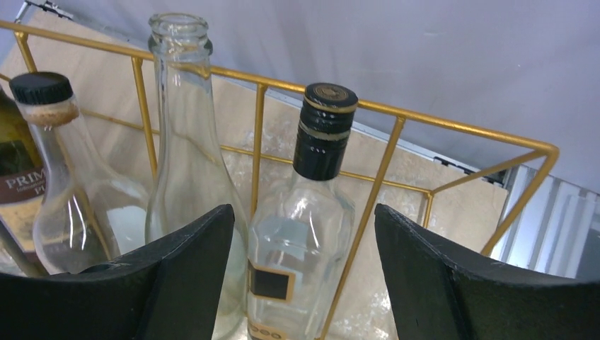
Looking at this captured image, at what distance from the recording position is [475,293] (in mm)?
64

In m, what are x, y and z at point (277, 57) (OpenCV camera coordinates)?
(-0.033, -0.135, 0.356)

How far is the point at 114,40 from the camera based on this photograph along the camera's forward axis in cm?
44.1

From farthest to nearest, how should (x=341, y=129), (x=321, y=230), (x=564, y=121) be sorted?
(x=564, y=121) → (x=321, y=230) → (x=341, y=129)

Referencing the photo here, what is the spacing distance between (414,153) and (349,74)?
0.444ft

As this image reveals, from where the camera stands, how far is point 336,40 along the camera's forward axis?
11.11 inches

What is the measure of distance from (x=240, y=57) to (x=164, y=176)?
0.238 m

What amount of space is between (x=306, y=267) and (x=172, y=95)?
133 mm

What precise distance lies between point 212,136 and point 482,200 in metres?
0.320

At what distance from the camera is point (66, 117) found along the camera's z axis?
19.1 centimetres

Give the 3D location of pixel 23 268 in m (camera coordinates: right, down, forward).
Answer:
(-0.275, 0.092, 0.296)

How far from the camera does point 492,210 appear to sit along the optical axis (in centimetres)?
35.8

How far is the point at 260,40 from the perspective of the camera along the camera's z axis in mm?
337

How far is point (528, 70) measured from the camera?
219 millimetres

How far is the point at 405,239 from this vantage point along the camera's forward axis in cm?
10.4

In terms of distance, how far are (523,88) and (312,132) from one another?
0.624 feet

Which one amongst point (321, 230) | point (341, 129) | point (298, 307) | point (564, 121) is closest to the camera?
point (341, 129)

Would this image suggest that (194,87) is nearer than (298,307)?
Yes

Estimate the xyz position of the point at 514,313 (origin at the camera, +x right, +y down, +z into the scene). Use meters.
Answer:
(0.036, 0.024, 0.052)

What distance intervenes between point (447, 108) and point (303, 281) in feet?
0.731

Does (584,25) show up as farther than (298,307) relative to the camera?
No

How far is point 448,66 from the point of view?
250 mm

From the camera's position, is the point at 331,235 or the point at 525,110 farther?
the point at 525,110
